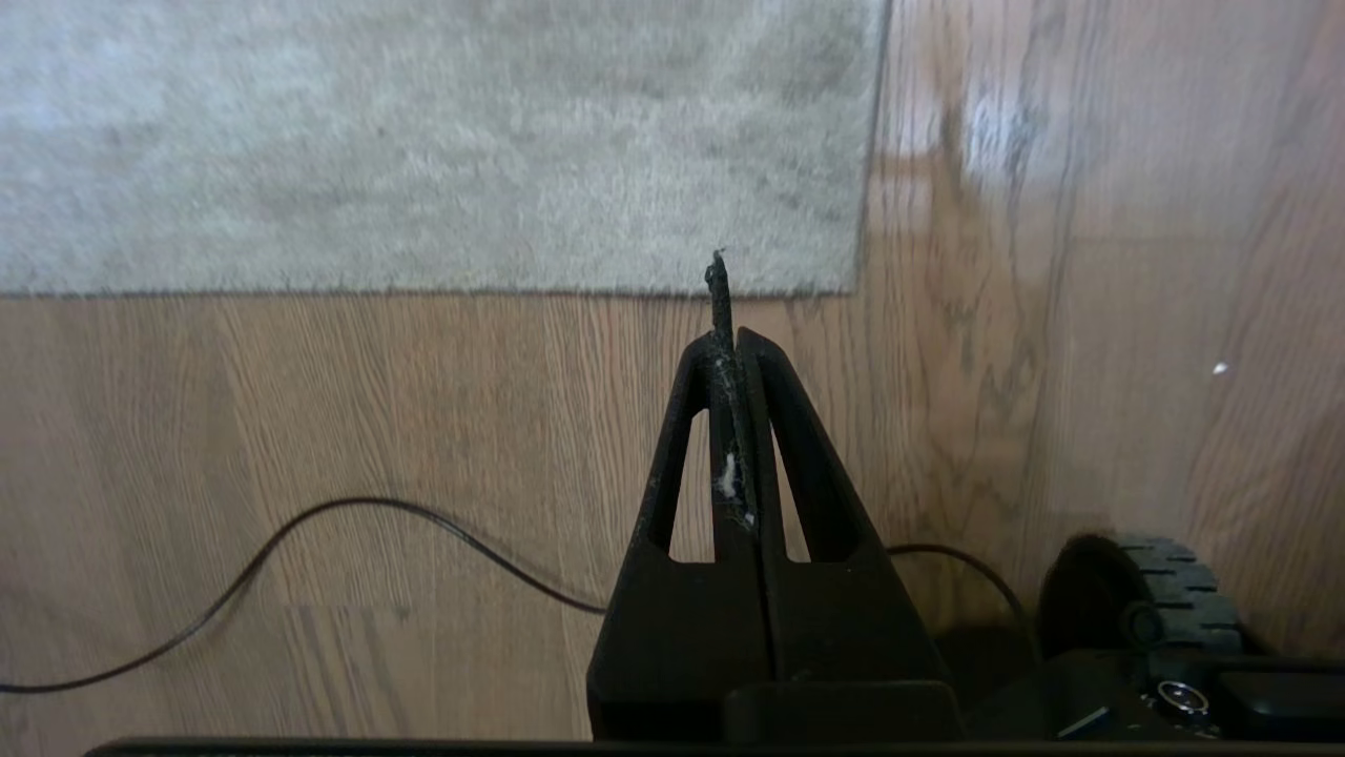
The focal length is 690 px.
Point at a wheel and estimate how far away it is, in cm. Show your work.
Location: (1132, 597)
Endpoints: (1040, 595), (1218, 593)
Apparent span = √((1218 − 1040)² + (595 − 593)²) = 178 px
Real span ≈ 12.9 cm
Distance = focal length × real span / apparent span = 690 × 12.9 / 178 = 50.0 cm
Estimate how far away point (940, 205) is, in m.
0.482
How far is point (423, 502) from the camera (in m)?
0.560
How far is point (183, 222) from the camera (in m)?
0.490
